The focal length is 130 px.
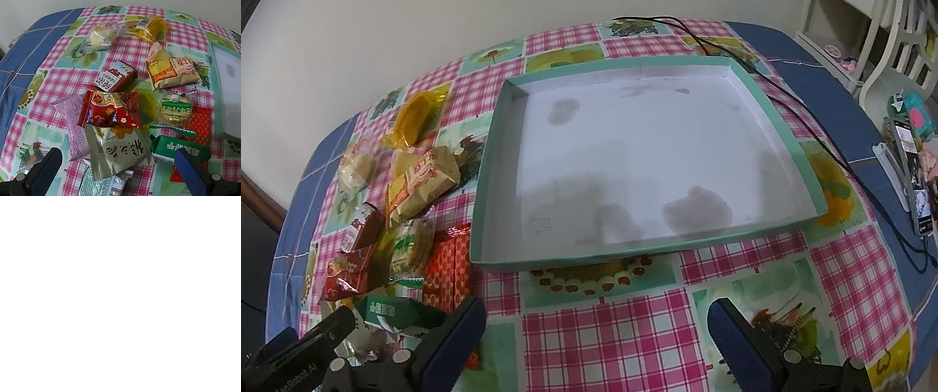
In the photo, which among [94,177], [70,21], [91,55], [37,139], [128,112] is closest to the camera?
[94,177]

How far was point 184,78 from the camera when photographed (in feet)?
0.657

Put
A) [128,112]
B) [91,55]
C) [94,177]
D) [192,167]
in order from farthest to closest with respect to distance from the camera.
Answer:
[91,55], [128,112], [94,177], [192,167]

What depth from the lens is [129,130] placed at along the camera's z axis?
163 millimetres

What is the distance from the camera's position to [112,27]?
0.262 meters

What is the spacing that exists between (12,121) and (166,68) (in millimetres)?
321

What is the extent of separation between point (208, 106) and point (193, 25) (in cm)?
28.1

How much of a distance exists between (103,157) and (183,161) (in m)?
0.087

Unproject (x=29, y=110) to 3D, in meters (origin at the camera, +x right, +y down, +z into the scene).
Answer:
(-0.186, 0.021, 0.222)

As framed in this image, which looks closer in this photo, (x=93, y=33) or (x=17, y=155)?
(x=17, y=155)

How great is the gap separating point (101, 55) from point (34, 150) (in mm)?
232

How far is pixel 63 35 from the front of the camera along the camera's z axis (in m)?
0.345

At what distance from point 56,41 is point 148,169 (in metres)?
0.388

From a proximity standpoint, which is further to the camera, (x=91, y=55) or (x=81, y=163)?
(x=91, y=55)

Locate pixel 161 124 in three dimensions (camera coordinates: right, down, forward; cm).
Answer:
(5.9, 3.8, 18.3)

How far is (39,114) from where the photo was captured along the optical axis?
214 mm

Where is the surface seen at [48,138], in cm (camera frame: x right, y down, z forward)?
(-12.0, 6.6, 19.0)

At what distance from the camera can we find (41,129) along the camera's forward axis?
199mm

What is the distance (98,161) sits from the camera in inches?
5.15

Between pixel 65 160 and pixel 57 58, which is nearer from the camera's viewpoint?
pixel 65 160

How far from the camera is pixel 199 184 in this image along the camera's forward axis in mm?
58

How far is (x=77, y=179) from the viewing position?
0.156 metres

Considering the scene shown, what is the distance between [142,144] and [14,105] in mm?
282
